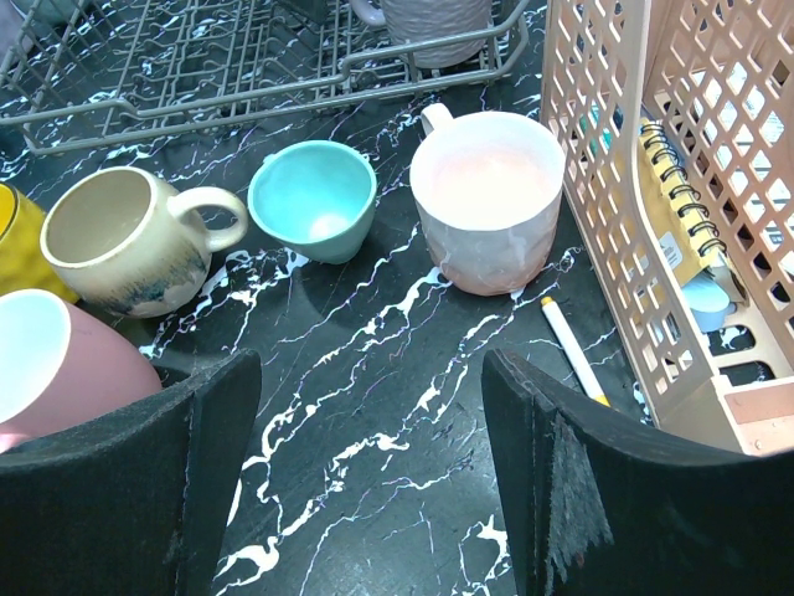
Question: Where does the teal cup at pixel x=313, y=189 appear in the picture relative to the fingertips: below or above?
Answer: above

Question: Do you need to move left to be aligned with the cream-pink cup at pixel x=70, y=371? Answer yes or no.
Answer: yes

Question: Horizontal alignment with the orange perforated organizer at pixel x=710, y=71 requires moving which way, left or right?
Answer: right

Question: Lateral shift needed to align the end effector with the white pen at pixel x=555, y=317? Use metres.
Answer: 0.111 metres to the right

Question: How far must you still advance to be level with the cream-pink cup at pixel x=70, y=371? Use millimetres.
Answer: 59 millimetres

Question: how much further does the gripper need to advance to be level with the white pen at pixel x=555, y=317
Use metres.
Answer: 0.109 metres

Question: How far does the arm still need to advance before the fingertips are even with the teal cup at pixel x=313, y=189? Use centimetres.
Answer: 22.7 centimetres

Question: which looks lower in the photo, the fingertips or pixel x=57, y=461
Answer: pixel x=57, y=461

